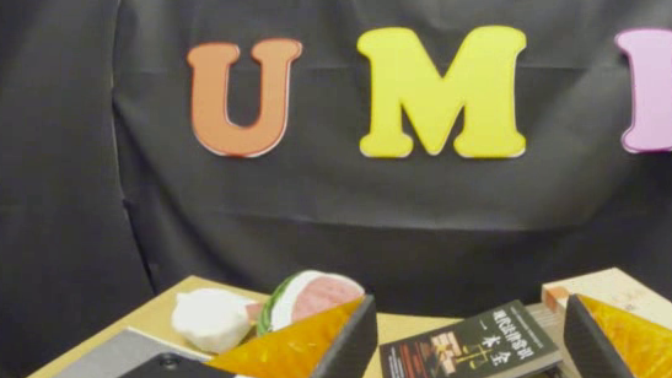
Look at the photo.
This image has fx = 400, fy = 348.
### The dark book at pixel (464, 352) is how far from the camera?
20.8 inches

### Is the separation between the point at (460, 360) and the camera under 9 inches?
No

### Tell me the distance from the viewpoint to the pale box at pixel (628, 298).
17.7 inches

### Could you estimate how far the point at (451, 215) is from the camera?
31.7 inches

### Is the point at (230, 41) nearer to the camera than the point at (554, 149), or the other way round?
The point at (554, 149)

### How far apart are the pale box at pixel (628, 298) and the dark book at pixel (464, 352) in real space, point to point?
10.3 inches

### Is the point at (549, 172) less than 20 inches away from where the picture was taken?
No

